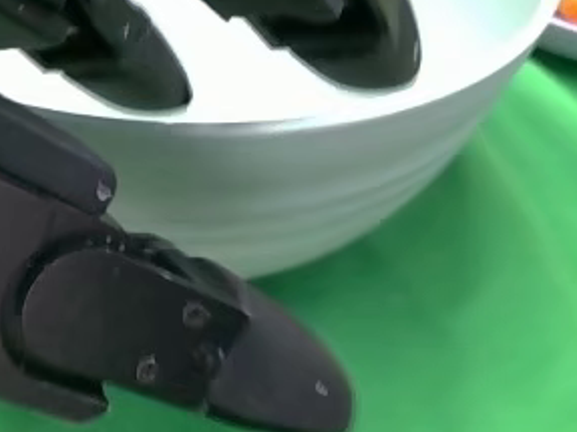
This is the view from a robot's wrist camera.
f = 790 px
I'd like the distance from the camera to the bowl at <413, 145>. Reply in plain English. The distance between the lens and the bowl at <413, 145> is 6.7 inches.
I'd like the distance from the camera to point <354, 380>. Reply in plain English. The distance between the lens and point <354, 380> is 8.4 inches.
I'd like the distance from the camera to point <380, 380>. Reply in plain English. The distance between the lens and point <380, 380> is 8.4 inches.
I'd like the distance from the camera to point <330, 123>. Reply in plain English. The distance between the lens and point <330, 123> is 6.1 inches.
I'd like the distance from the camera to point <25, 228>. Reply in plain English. The distance between the lens and point <25, 228> is 4.1 inches.
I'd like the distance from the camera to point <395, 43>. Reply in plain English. The distance between the lens and point <395, 43> is 6.3 inches.
